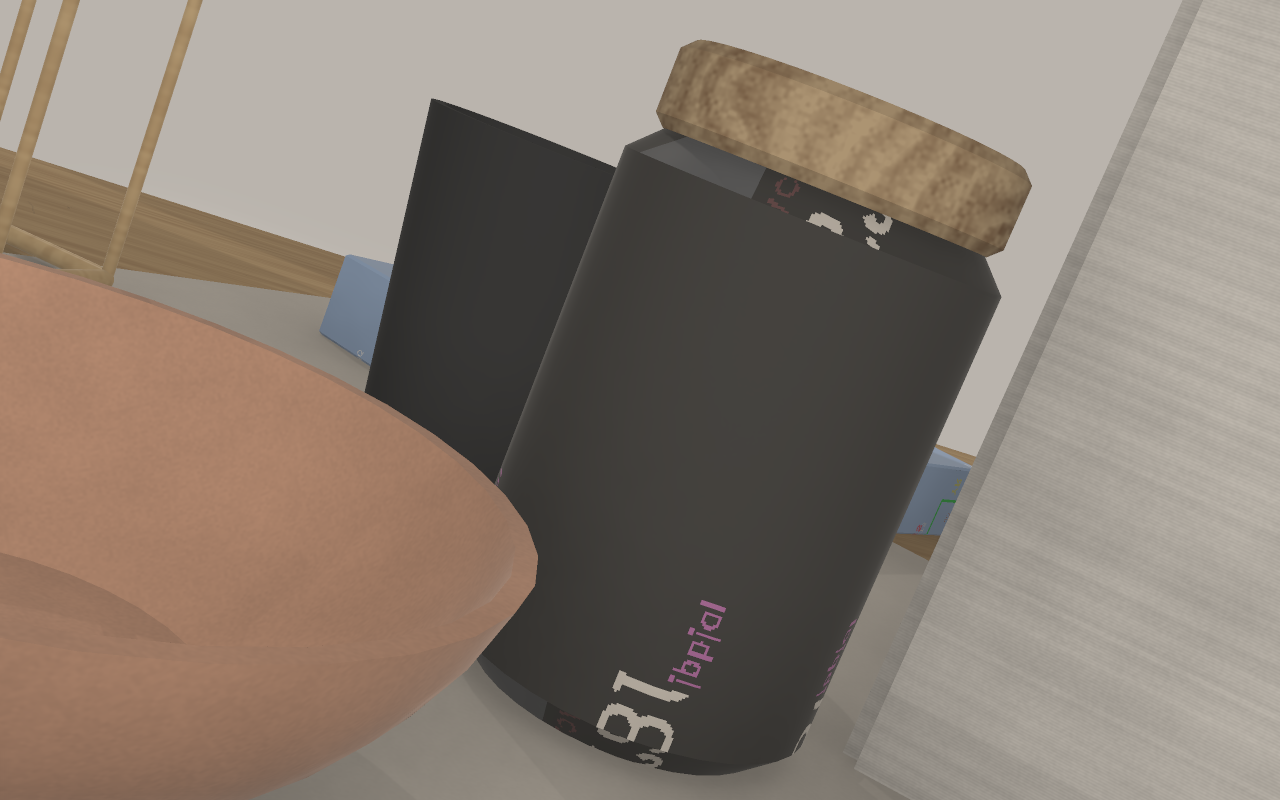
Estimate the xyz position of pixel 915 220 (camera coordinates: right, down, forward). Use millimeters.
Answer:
(41, -26, 204)

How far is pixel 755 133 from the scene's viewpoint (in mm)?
203

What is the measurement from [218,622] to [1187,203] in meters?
0.167

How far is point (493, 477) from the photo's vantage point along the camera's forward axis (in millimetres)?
313

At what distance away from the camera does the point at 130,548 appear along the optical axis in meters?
0.204

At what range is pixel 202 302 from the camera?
1.329 ft

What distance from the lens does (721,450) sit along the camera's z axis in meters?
0.205

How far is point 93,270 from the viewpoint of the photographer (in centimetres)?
36.6

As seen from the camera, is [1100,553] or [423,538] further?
[1100,553]

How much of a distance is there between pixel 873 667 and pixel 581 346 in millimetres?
136

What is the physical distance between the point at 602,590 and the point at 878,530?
45 millimetres

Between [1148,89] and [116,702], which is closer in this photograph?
[116,702]

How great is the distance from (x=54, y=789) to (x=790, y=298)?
0.119 m

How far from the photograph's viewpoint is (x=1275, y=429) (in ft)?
0.743

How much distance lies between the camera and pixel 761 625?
0.213 metres

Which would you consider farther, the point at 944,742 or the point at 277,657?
the point at 944,742

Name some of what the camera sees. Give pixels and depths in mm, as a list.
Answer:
- jar (742, 407): 204 mm

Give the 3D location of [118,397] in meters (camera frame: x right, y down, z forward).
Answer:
(-0.081, 0.000, 0.214)
